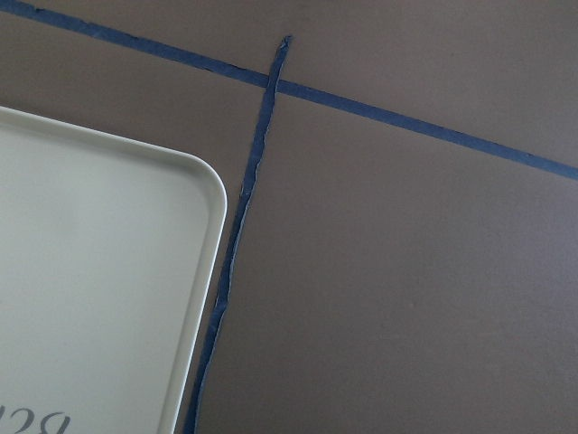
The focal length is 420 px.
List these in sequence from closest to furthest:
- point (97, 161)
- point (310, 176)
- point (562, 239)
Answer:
point (97, 161), point (310, 176), point (562, 239)

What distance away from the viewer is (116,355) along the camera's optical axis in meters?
0.276

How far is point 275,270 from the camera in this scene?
0.989 feet

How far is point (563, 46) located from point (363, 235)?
0.801ft

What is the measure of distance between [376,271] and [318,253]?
1.84 inches

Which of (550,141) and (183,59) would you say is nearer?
(183,59)

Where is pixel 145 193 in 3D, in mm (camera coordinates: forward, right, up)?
(285, -97, 17)

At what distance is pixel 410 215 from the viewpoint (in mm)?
323

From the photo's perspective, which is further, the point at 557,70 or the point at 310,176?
the point at 557,70

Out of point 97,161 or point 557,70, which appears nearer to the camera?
point 97,161

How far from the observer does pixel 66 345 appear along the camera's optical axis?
271 mm

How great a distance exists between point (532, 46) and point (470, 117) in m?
0.089

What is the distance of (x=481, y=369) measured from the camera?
0.326m

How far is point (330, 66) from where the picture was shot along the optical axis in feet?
1.043

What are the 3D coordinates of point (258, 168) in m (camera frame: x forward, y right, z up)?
(0.303, -0.022, 0.037)

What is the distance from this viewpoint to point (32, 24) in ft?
0.921

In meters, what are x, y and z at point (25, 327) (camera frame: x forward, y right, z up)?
(0.268, -0.169, -0.069)

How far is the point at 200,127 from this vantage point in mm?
297

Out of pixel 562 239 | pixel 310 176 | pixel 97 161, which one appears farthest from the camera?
pixel 562 239

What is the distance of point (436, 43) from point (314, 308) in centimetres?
23.0

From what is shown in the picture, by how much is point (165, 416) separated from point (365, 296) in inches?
6.31

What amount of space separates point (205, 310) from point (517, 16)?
347 mm

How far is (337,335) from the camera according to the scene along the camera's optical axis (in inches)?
12.08
